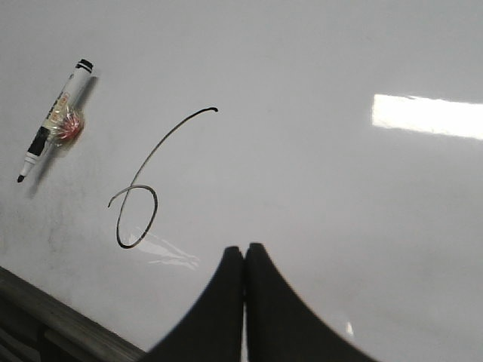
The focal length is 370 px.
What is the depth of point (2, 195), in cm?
40.7
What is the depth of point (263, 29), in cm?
33.5
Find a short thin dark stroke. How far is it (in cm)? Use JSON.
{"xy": [149, 188], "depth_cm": 32.6}
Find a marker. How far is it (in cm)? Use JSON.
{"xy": [72, 90], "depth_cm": 38.3}
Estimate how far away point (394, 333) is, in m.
0.218
